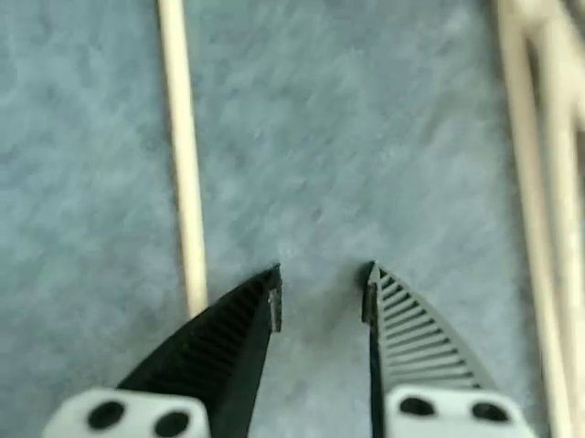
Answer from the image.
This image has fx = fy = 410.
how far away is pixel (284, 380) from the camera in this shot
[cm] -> 12.5 centimeters
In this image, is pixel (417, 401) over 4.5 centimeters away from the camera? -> yes
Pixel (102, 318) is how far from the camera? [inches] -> 4.7 inches
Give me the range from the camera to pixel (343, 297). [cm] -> 12.0 centimeters
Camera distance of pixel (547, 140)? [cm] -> 11.2 centimeters
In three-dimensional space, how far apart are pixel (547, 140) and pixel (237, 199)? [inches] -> 3.3 inches
